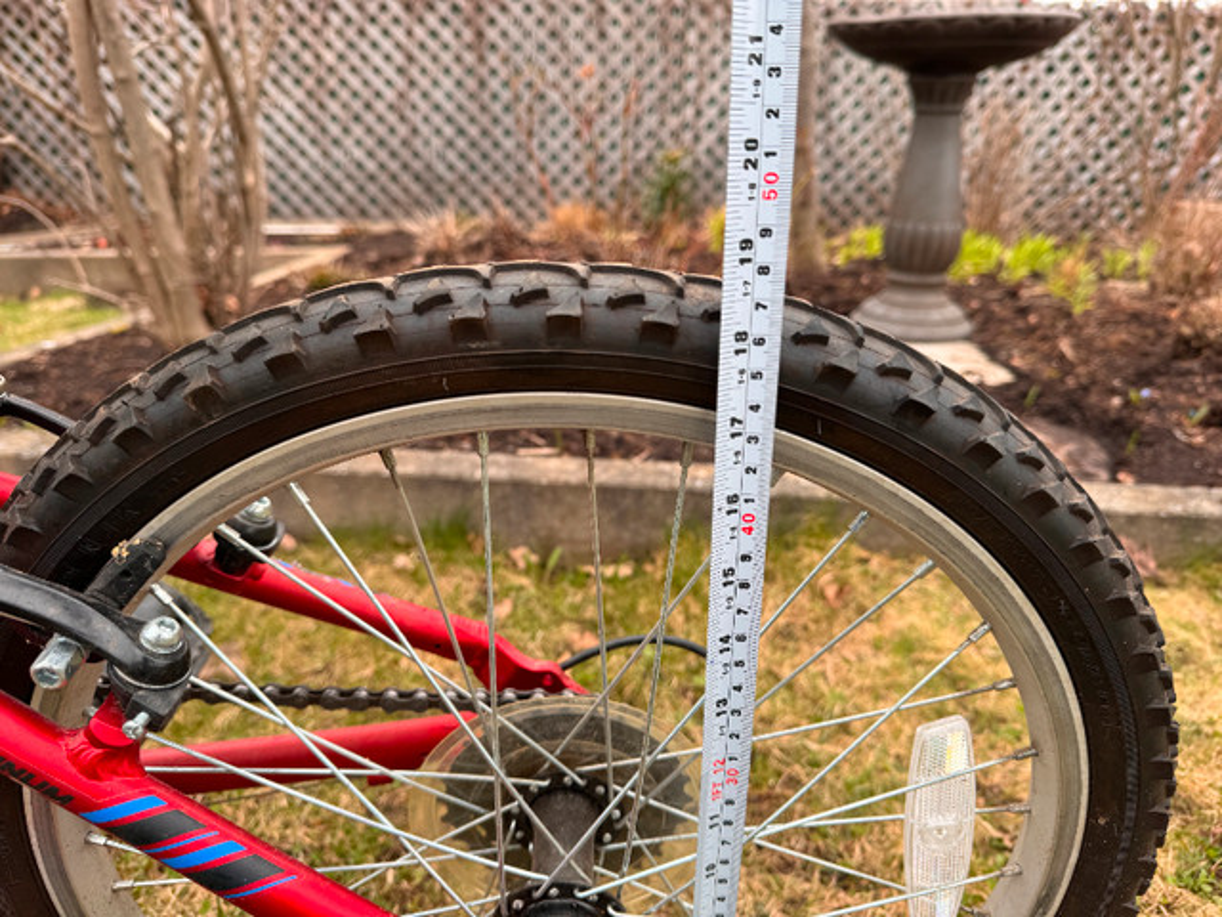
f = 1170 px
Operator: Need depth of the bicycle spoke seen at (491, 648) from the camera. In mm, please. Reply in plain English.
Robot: In this image, the depth of the bicycle spoke seen at (491, 648) is roughly 487 mm.
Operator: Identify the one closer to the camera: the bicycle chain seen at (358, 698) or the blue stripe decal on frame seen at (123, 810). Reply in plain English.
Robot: In this photo, of the bicycle chain seen at (358, 698) and the blue stripe decal on frame seen at (123, 810), the one closer to the camera is the blue stripe decal on frame.
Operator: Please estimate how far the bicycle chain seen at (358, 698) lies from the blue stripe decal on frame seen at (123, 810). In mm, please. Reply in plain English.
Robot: The 3D distance between the bicycle chain seen at (358, 698) and the blue stripe decal on frame seen at (123, 810) comes to 180 mm.
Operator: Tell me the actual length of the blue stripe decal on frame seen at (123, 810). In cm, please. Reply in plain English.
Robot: Measured along its longest side, the blue stripe decal on frame seen at (123, 810) is about 3.2 cm.
